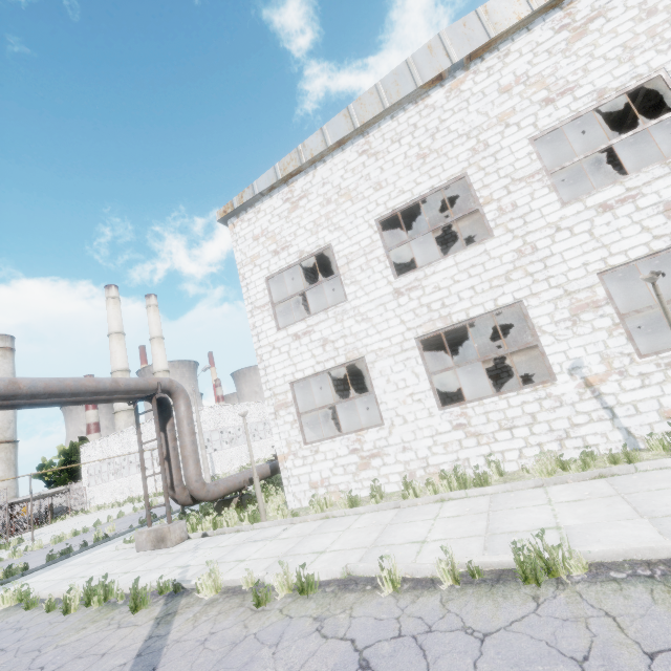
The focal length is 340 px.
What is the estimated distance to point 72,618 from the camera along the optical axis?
6535 mm

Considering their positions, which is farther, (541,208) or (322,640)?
(541,208)

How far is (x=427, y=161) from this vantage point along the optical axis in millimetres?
10023

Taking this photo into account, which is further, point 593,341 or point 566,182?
point 566,182

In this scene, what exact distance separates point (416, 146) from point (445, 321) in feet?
18.0

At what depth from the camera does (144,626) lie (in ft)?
17.4

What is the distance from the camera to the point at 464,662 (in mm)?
2895

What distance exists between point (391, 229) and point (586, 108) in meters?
10.3

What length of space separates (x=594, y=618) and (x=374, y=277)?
8642 millimetres

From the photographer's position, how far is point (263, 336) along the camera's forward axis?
39.7ft

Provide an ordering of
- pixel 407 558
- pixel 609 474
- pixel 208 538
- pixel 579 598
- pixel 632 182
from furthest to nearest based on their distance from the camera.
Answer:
pixel 208 538 → pixel 632 182 → pixel 609 474 → pixel 407 558 → pixel 579 598

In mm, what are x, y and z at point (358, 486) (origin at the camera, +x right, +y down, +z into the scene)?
(666, 4473, 9906)

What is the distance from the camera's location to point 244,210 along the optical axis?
1319 centimetres

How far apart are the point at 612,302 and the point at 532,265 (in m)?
1.89

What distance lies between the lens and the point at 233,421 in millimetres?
41719

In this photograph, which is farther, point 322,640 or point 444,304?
point 444,304

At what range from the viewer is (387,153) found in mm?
10648

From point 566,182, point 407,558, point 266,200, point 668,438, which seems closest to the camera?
point 407,558

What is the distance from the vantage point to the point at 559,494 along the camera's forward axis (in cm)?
597

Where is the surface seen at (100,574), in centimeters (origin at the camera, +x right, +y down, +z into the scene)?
(-654, 663, 933)

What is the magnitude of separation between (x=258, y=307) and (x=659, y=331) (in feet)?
55.1

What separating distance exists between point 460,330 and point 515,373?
5223 millimetres

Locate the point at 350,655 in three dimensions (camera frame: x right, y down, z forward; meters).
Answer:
(0.15, 3.21, 3.36)
